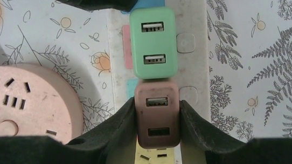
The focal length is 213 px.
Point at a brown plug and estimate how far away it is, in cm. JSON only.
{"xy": [157, 104], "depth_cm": 12.2}
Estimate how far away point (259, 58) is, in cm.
20.1
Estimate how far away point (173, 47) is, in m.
0.12
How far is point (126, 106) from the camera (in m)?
0.12
